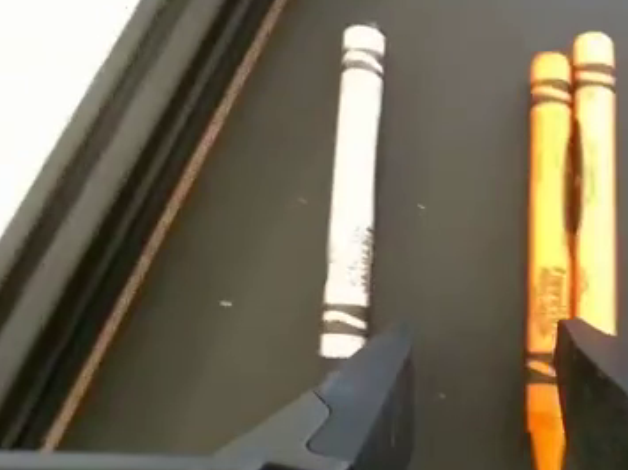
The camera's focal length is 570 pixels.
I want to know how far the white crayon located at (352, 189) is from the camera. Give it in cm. 12.5 cm.
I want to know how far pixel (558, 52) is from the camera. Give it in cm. 13.0 cm.
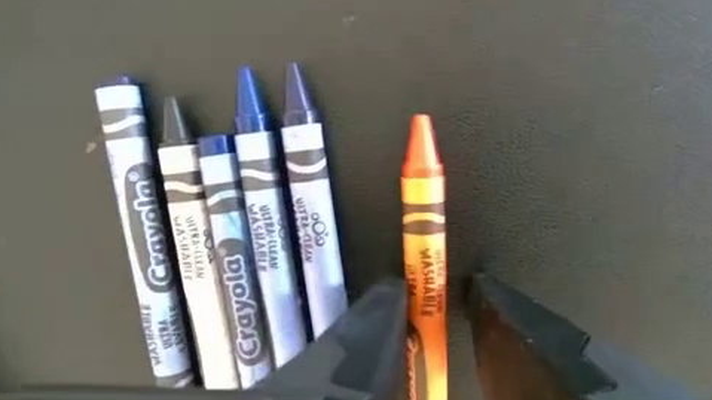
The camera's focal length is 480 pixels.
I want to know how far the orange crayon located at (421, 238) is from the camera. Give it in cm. 8.8 cm.
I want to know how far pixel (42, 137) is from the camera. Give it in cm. 9.8 cm.
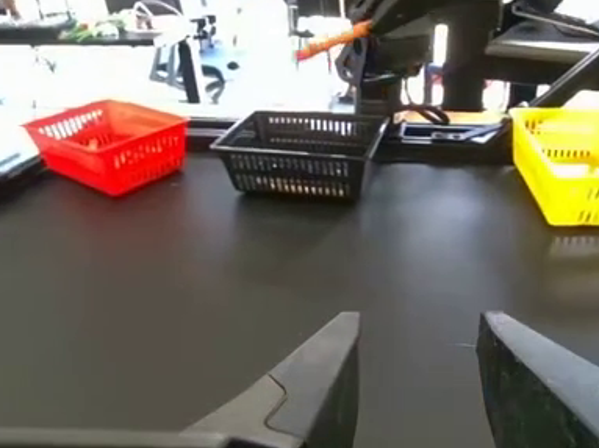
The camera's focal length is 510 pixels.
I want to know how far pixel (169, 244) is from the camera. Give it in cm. 45.0 cm.
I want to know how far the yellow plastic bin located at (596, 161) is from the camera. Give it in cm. 50.6 cm.
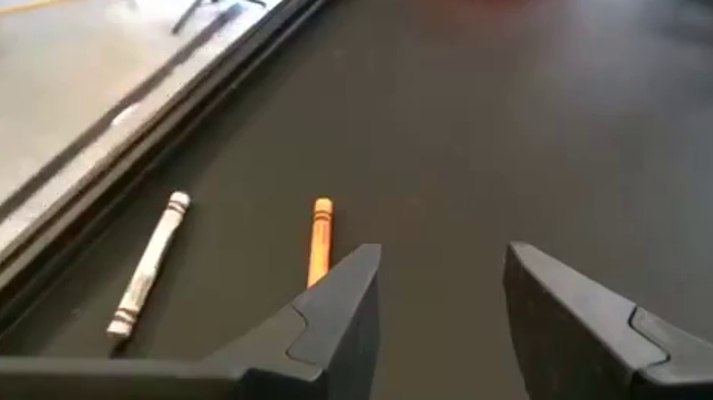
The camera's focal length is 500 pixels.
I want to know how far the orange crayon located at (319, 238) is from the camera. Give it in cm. 23.5 cm.
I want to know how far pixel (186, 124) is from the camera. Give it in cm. 30.1 cm.
